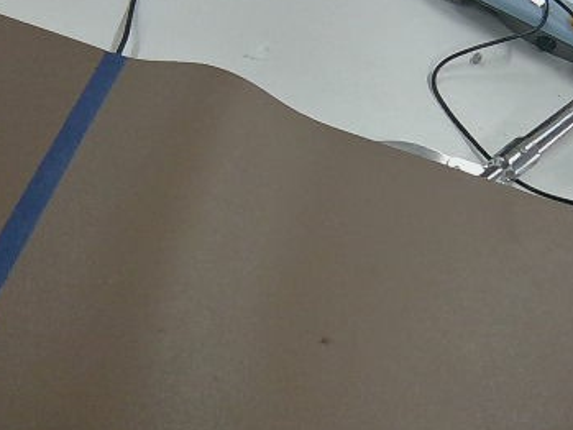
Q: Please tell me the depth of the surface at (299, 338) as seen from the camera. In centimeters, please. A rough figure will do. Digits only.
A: 29
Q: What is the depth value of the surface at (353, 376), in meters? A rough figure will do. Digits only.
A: 0.29
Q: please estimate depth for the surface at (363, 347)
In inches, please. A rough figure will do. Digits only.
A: 12
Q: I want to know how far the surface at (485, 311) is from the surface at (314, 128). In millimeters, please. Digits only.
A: 116
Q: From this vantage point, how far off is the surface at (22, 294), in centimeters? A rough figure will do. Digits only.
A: 27
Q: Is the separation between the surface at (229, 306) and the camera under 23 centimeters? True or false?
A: false
